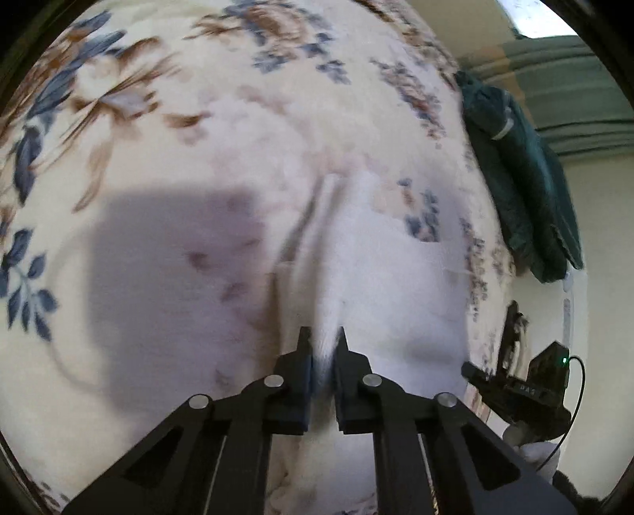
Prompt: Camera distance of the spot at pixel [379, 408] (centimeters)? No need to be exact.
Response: ~7 cm

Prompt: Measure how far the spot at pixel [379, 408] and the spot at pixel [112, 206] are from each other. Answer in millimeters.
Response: ~164 mm

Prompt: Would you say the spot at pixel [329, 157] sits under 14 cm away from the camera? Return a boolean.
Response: false

